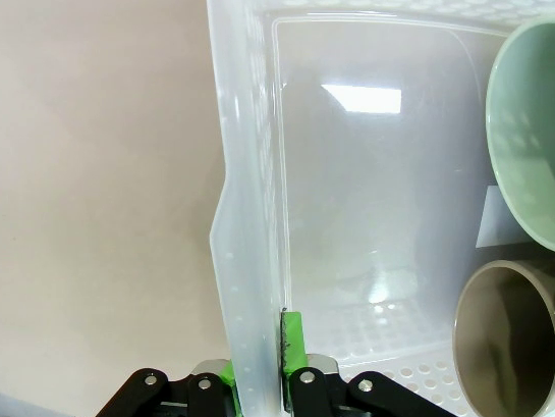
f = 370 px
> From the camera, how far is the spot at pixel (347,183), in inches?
7.2 inches
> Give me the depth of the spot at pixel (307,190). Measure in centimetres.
18.9 centimetres
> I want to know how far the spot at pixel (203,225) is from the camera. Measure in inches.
7.9 inches
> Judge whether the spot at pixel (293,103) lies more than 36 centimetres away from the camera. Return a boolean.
False
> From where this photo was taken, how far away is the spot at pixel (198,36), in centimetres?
15.8 centimetres
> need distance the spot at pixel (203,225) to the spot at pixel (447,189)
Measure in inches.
5.3 inches
